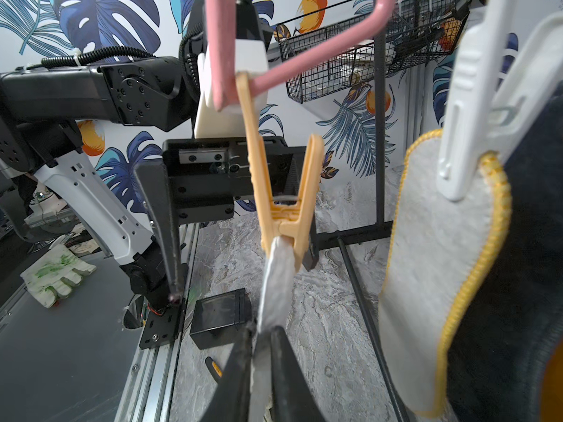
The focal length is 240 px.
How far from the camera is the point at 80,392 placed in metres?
0.395

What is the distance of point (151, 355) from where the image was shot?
1.401ft

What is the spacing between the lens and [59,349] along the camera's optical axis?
18.57 inches

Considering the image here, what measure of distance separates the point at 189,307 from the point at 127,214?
0.225m

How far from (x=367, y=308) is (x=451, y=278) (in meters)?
0.351

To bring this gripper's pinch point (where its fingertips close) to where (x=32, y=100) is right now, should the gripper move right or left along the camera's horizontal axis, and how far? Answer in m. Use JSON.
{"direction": "left", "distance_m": 0.294}

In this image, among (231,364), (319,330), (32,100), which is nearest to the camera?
(231,364)

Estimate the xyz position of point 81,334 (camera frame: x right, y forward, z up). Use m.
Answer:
(-0.444, 0.492, -0.256)

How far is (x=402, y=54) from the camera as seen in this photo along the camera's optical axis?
56.1 centimetres

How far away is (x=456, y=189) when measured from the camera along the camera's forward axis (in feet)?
0.302

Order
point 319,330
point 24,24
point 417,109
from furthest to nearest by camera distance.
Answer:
point 417,109
point 24,24
point 319,330

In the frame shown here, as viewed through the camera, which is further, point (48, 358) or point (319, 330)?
point (48, 358)

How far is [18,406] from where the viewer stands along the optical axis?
393mm

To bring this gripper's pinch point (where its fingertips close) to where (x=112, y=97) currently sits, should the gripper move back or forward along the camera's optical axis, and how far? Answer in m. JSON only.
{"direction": "forward", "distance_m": 0.147}

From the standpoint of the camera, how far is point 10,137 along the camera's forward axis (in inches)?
10.77

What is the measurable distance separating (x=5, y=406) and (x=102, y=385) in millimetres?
190

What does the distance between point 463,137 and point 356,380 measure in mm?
361

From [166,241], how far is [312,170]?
0.375 ft

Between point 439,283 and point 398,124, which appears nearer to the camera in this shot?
point 439,283

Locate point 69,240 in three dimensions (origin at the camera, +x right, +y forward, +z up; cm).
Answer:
(-77.6, 80.2, -10.1)

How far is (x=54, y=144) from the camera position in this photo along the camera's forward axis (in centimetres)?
32.1

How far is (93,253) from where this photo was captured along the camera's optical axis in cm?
74.1

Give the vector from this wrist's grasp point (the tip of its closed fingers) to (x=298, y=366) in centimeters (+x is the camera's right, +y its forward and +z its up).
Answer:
(1.2, -2.3, 0.5)

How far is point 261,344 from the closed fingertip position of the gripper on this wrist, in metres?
0.006

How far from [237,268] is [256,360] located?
497mm

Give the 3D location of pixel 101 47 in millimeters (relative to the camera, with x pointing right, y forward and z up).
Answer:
(-412, 499, 348)

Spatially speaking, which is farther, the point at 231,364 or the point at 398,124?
the point at 398,124
